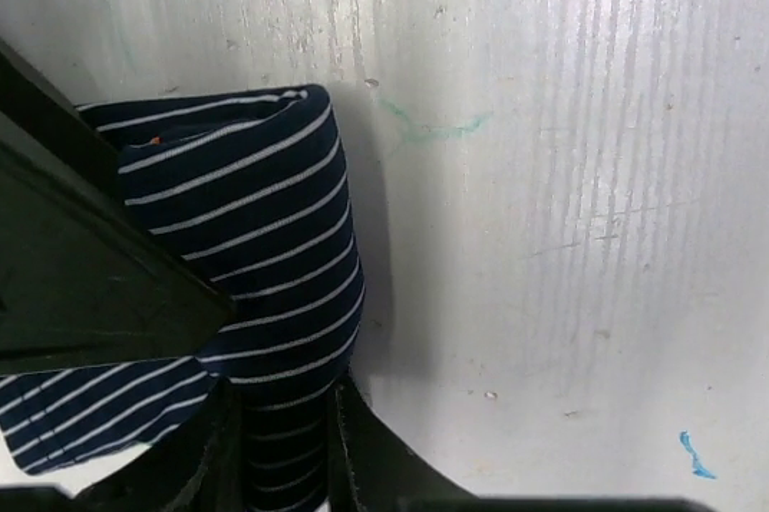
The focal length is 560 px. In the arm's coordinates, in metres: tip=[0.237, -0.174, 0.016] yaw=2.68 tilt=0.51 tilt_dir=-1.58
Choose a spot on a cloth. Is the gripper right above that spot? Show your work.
Cloth: at (234, 178)
Where the gripper would land: (296, 372)
Offset right in the picture ≈ -0.006 m
Offset up in the picture ≈ 0.055 m
Picture right, in the arm's axes = (cos(yaw), sin(yaw)) = (cos(2.68), sin(2.68)) = (-0.895, 0.445)
Picture up, in the arm's axes = (-sin(yaw), cos(yaw)) = (-0.445, -0.895)
Move = offset right * picture right + offset up * picture up = -0.006 * (-0.895, 0.445) + 0.055 * (-0.445, -0.895) = (-0.019, -0.052) m
New position = tip + move = (0.237, -0.174) + (-0.019, -0.052) = (0.218, -0.226) m
Distance to move = sqrt((-0.019)^2 + (-0.052)^2) = 0.055 m
Lined up (within 0.02 m)? 0.055 >= 0.02, so no
